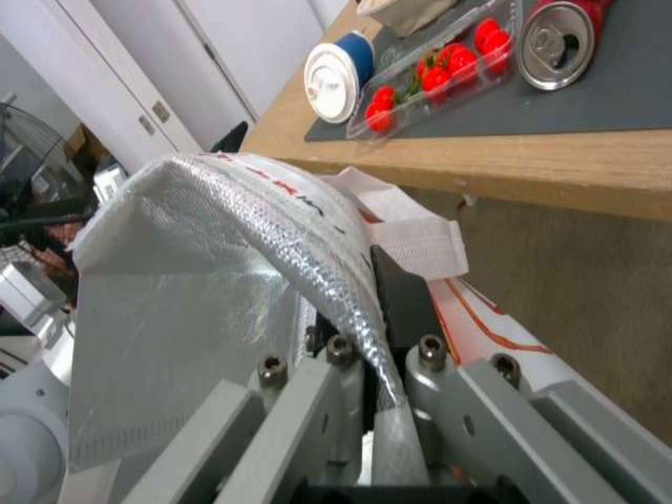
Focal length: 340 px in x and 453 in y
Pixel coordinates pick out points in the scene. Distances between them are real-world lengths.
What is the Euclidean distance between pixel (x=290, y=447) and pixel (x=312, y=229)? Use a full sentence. The estimated distance from pixel (x=312, y=229) to pixel (x=290, y=447) is 59 mm.
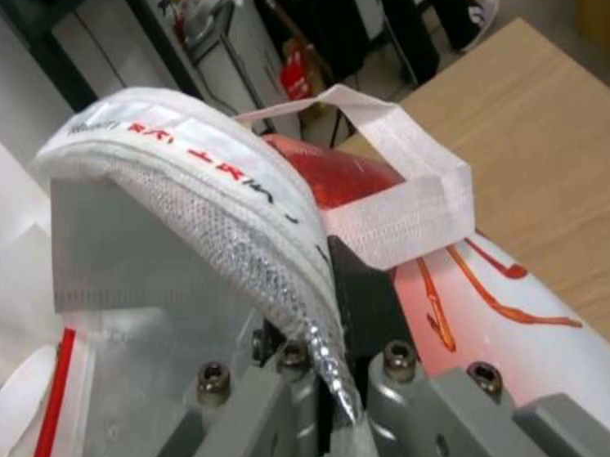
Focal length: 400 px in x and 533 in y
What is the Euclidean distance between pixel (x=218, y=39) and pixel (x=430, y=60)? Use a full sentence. The estimated distance from pixel (x=430, y=60) to pixel (x=218, y=39) is 1072 mm.
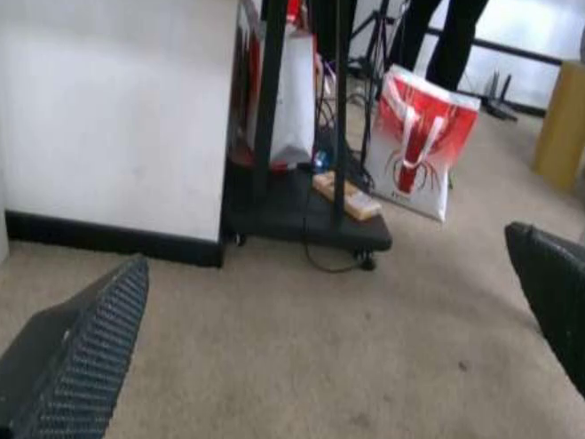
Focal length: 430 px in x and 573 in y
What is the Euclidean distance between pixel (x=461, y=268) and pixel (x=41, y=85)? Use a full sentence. The estimated distance from pixel (x=41, y=85) to pixel (x=461, y=268) is 1040 mm.
